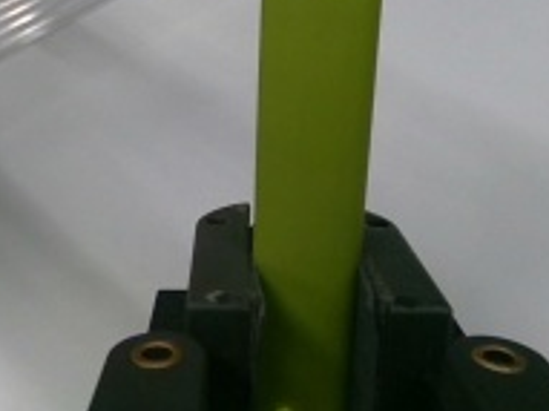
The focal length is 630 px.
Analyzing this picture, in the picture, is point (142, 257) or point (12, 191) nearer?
point (142, 257)

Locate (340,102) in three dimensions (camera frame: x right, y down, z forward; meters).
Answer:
(0.008, -0.013, 0.079)

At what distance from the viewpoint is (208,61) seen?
0.270 meters

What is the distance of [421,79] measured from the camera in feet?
0.844

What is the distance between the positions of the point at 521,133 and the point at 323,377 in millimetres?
177

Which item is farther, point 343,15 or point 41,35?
point 41,35

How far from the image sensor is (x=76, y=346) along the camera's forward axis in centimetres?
18.3

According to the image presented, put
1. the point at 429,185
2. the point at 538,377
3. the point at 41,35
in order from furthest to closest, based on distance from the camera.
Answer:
1. the point at 41,35
2. the point at 429,185
3. the point at 538,377

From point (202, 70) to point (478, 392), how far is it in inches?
8.72

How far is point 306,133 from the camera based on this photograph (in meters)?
0.080

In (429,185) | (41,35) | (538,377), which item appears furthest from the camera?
(41,35)

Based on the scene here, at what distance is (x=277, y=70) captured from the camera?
7.8 cm

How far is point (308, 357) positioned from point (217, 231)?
0.024m

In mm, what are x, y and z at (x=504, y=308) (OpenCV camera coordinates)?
(67, 30, 188)

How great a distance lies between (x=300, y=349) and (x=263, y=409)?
0.011 m

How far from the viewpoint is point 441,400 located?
2.81 inches

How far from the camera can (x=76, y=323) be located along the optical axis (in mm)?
188

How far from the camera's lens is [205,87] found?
10.18 inches

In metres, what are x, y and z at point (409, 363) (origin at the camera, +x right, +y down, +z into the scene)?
(0.016, 0.019, 0.076)

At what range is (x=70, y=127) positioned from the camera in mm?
245

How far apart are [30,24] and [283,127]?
0.256m

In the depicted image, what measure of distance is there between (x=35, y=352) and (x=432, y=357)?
0.464ft
